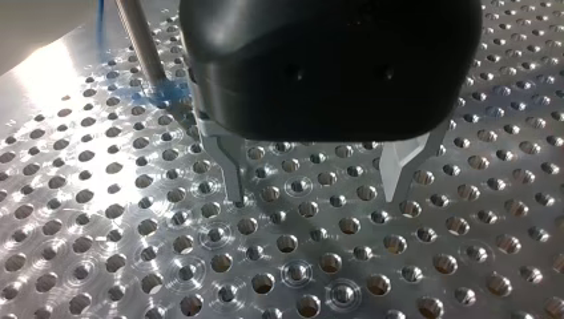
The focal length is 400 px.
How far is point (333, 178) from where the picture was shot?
0.639ft

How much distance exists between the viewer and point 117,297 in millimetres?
162

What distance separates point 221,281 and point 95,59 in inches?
7.71

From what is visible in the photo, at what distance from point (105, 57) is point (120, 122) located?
0.239ft

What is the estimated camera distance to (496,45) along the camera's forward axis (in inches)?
10.04

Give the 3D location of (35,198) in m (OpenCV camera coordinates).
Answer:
(-0.123, 0.013, 0.198)

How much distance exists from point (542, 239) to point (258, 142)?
0.14m

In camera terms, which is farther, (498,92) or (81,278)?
(498,92)

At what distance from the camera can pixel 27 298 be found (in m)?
0.16

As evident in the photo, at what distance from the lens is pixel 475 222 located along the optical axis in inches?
6.80

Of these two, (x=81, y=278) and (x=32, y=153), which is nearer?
(x=81, y=278)

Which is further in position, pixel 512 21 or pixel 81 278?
pixel 512 21

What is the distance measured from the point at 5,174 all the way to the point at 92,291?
95mm

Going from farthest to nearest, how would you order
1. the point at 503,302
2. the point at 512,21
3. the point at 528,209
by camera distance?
the point at 512,21, the point at 528,209, the point at 503,302

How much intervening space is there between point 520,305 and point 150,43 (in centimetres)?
21.2

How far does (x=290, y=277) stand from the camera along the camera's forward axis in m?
0.16

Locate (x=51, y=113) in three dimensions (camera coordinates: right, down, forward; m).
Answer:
(-0.140, -0.035, 0.241)

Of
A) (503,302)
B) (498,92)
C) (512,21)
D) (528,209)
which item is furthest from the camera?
(512,21)

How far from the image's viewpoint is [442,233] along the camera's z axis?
17.1 centimetres

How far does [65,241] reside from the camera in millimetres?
181

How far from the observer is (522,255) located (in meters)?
0.16

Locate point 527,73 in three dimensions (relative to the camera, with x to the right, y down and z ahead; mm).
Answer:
(140, -57, 235)
